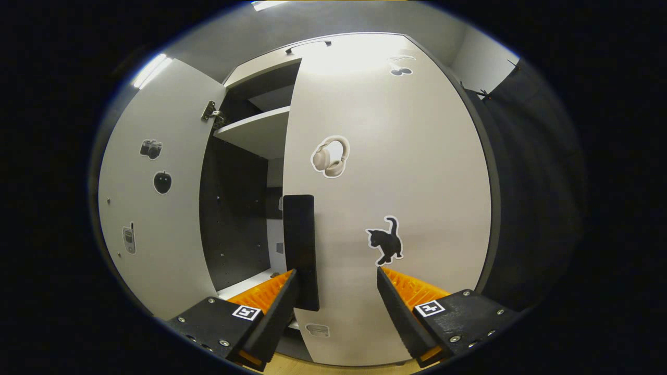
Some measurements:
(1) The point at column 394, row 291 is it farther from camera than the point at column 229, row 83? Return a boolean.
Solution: false
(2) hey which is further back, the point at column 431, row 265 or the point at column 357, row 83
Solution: the point at column 357, row 83
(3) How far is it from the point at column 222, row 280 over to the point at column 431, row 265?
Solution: approx. 17.5 inches
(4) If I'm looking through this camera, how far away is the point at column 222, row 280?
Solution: approx. 11.3 inches
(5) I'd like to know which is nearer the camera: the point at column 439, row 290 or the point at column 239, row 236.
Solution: the point at column 439, row 290
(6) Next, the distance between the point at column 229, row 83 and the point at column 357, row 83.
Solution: approx. 14.2 inches
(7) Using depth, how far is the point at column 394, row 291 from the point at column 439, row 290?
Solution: approx. 1.4 inches
